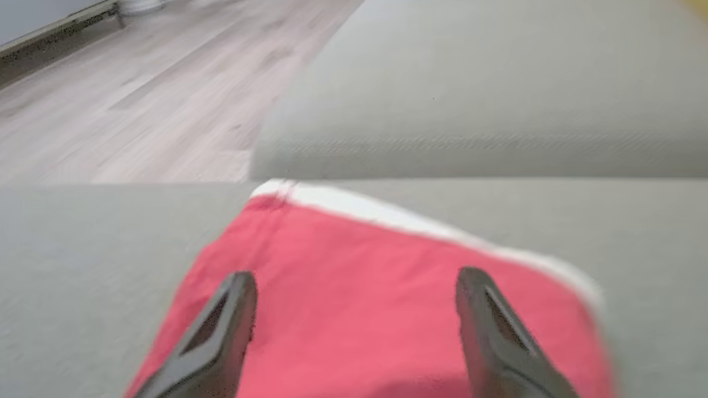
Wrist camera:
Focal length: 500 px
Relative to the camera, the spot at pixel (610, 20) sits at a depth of 64.5 cm.
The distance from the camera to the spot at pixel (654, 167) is 44.7 cm.
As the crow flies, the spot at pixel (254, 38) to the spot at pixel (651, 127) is 201.7 cm.
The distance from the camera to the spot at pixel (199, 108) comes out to 161.0 cm.
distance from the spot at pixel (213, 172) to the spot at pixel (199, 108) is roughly 46.7 cm
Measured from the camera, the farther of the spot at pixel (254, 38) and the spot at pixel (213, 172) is the spot at pixel (254, 38).
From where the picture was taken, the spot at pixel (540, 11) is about 69.4 cm away.
